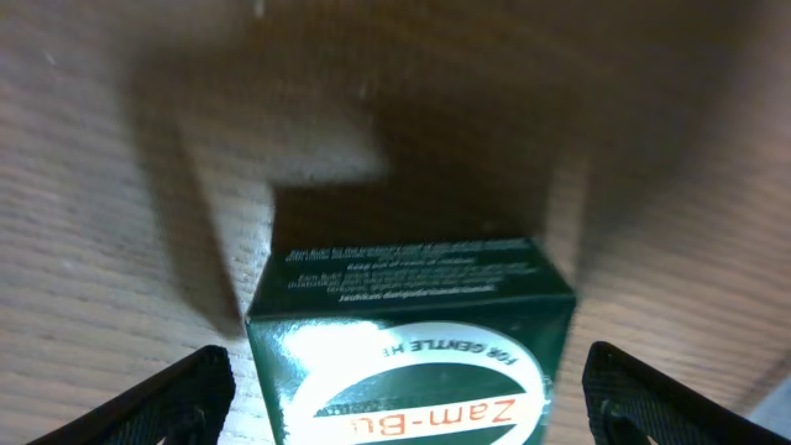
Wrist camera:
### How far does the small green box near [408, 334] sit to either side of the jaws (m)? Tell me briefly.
Roughly 0.003 metres right for the small green box.

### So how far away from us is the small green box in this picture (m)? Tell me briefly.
Roughly 0.075 metres.

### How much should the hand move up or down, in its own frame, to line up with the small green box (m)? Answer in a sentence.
Nudge it 0.021 metres up.

